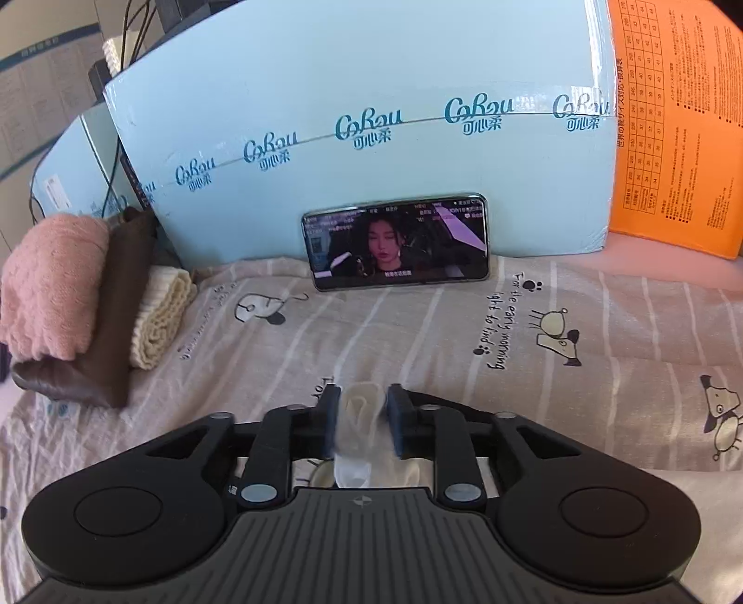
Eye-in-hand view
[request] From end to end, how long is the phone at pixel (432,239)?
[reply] 0.158 metres
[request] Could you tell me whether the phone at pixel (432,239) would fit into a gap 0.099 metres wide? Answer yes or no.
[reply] yes
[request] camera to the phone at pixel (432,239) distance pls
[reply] 0.280 metres
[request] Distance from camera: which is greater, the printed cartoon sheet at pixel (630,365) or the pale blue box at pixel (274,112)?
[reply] the pale blue box
